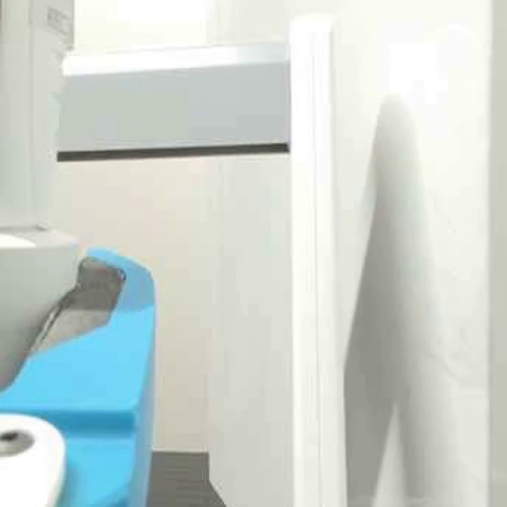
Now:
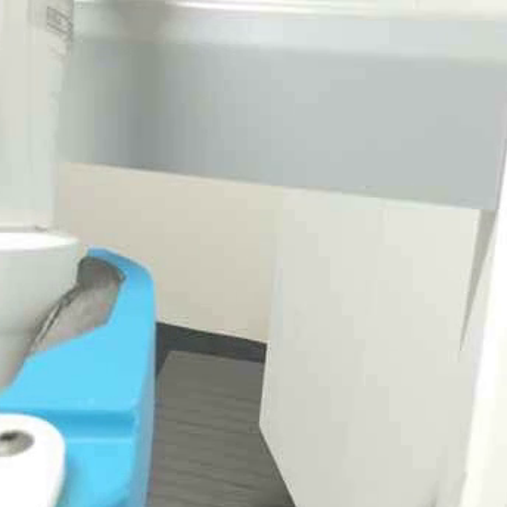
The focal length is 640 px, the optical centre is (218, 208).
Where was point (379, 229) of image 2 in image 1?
[271, 241]
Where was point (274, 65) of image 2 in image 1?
[154, 76]
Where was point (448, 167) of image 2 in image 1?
[259, 119]
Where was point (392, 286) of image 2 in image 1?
[284, 278]
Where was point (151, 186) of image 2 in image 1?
hidden
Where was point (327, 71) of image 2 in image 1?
[184, 75]
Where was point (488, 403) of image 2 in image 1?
[299, 249]
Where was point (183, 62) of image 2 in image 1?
[100, 81]
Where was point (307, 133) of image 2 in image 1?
[177, 112]
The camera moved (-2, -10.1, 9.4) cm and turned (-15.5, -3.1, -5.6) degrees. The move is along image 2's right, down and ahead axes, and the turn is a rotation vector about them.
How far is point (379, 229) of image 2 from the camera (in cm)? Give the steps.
In image 1: (271, 241)
Lens distortion: small
Corrected for the turn = (271, 241) rotated by (15.5, 3.1, 5.6) degrees = (313, 72)
Disparity in y = 72 - 229 = -157 px
Pixels from centre = 72 - 208 = -136 px
Depth = (focal length * move down - pixels from centre * move ahead) / disparity = (640 * (-10.1) - (-136) * 9.4) / (-157) = (-6464 - (-1278.4)) / (-157) = -5185.6 / (-157) = 33.0 cm
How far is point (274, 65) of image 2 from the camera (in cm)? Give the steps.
In image 1: (154, 76)
Lens distortion: small
Corrected for the turn = (154, 76) rotated by (15.5, 3.1, 5.6) degrees = (208, -124)
Disparity in y = -124 - 65 = -189 px
Pixels from centre = -124 - 208 = -332 px
Depth = (focal length * move down - pixels from centre * move ahead) / disparity = (640 * (-10.1) - (-332) * 9.4) / (-189) = (-6464 - (-3120.8)) / (-189) = -3343.2 / (-189) = 17.7 cm
